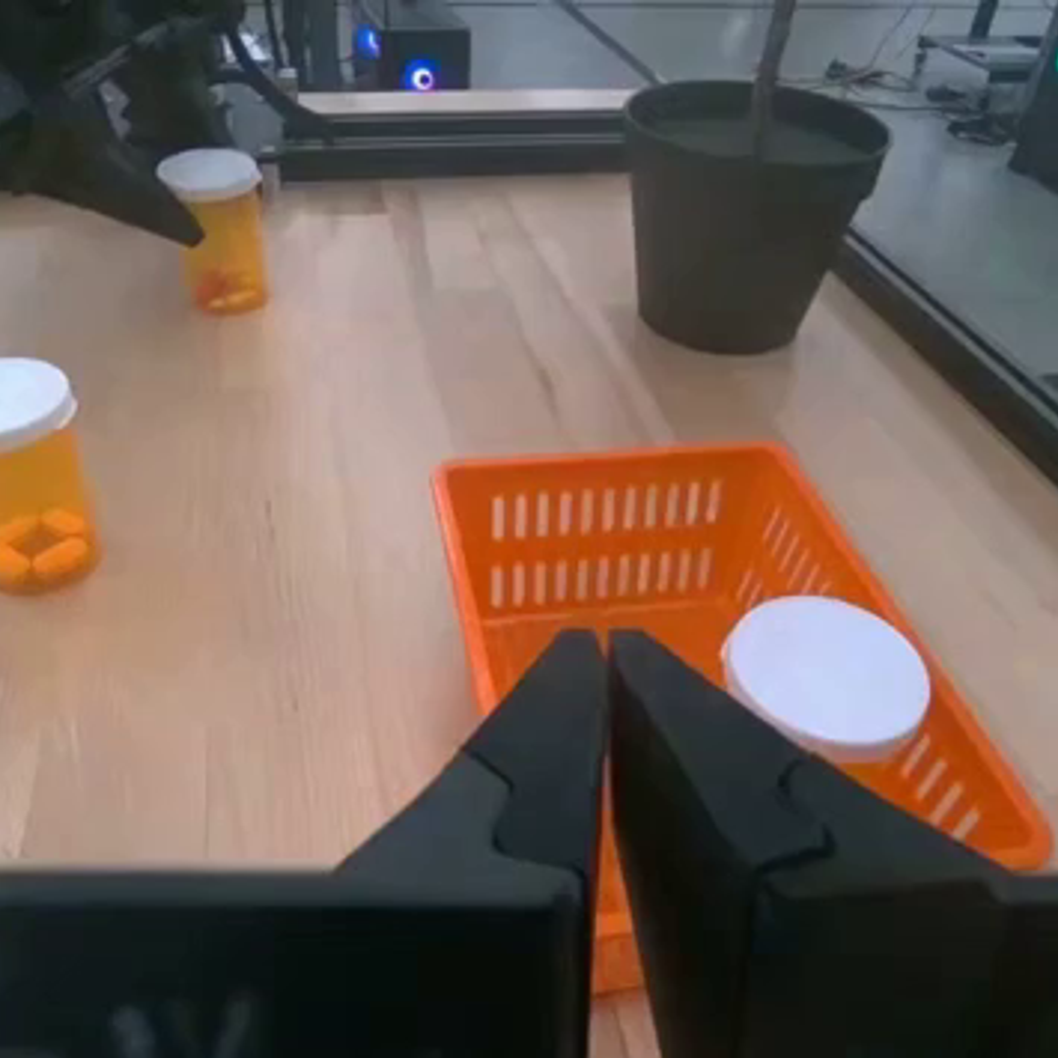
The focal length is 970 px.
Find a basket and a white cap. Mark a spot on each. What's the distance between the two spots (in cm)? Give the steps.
Basket: at (648, 540), depth ≈ 31.5 cm
White cap: at (827, 672), depth ≈ 22.2 cm
Gap in the image plane ≈ 4.1 cm
Depth gap = 31.5 − 22.2 = 9.3 cm
Straight-line distance = √(gap in the image plane² + depth gap²) = √(4.1² + 9.3²) = 10.2 cm
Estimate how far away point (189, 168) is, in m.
0.45
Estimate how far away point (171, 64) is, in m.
0.46
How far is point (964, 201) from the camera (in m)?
3.05
